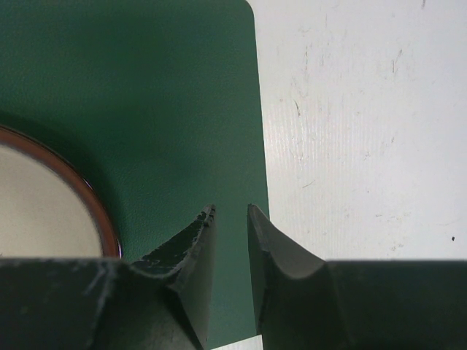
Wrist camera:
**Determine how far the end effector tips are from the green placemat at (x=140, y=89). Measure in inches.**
4.6 inches

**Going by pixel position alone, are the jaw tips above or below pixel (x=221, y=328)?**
above

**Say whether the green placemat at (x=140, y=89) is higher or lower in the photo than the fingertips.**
higher

